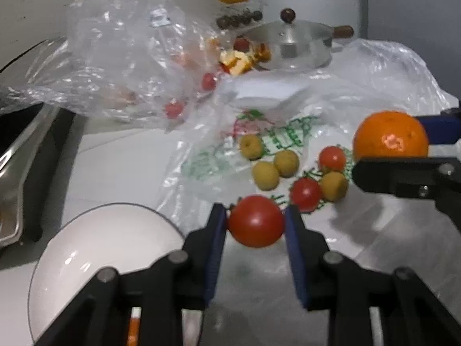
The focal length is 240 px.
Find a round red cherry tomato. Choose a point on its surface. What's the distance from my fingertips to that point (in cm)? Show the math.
Where the fingertips would meet: at (252, 214), depth ≈ 13.1 cm
Round red cherry tomato: at (332, 159), depth ≈ 21.7 cm
Ahead = object depth − fingertip depth = 21.7 − 13.1 = 8.6 cm
Right of the fingertips ≈ 7.5 cm
Down from the fingertips ≈ -2.7 cm
Straight-line distance = √(ahead² + right² + down²) = √(8.6² + 7.5² + (-2.7)²) = 11.7 cm
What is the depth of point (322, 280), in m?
0.070
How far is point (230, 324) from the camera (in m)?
0.135
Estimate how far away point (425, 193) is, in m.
0.080
